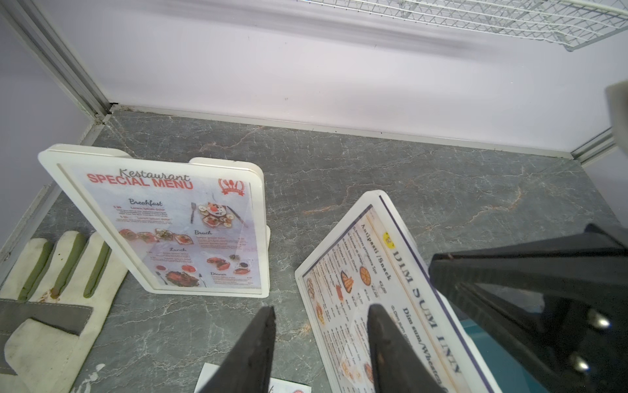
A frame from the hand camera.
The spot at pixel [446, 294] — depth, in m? 0.131 m.
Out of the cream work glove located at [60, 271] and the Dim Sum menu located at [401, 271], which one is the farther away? The cream work glove.
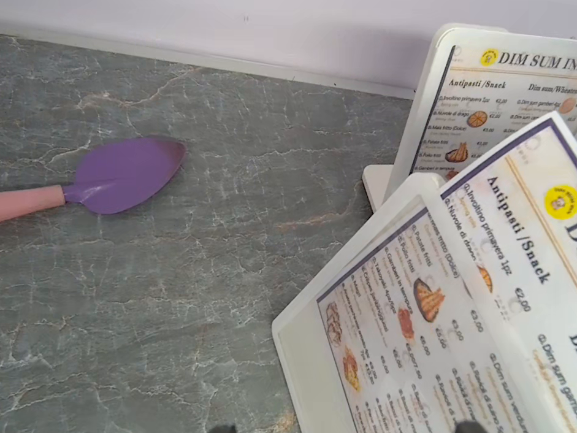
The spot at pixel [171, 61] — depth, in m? 0.510 m.
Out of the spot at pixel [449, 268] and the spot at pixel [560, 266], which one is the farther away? The spot at pixel [449, 268].
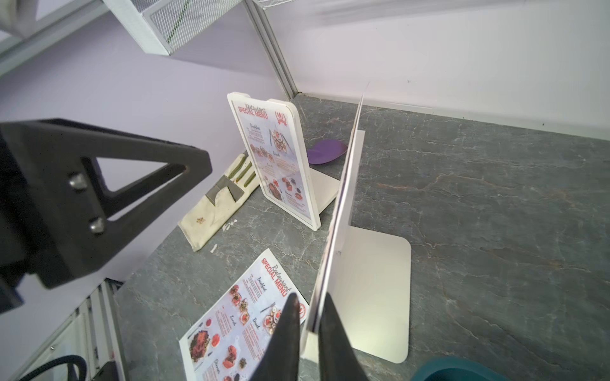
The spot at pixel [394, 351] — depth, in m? 0.256 m.
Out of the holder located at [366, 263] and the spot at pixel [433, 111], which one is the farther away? The spot at pixel [433, 111].
